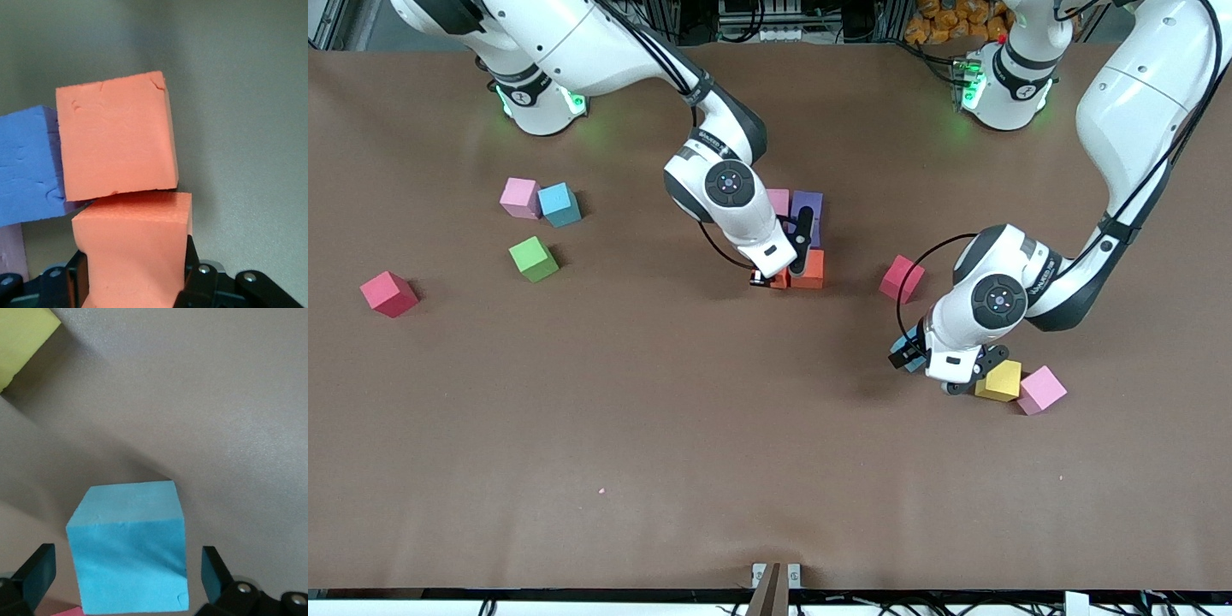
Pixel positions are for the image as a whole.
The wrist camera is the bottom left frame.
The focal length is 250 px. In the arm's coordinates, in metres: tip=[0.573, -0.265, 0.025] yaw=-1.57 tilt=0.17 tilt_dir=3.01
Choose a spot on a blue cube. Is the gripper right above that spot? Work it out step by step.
Blue cube: pixel (130, 555)
Going straight down, the gripper lands at: (128, 558)
Error right in the image ≈ 0.004 m
Error up in the image ≈ 0.022 m
Image right, in the arm's axes = (cos(yaw), sin(yaw)) = (cos(-1.57), sin(-1.57)) = (0.001, -1.000)
Image up, in the arm's axes = (-sin(yaw), cos(yaw)) = (1.000, 0.001)
Move = error right × image right + error up × image up = 0.004 × (0.001, -1.000) + 0.022 × (1.000, 0.001) = (0.022, -0.004) m
Target = tip + move = (0.573, -0.265) + (0.022, -0.004) = (0.595, -0.269) m
Distance to move = √(0.022² + (-0.004)²) = 0.022 m
Lined up (within 0.02 m)? 0.022 ≥ 0.02, so no
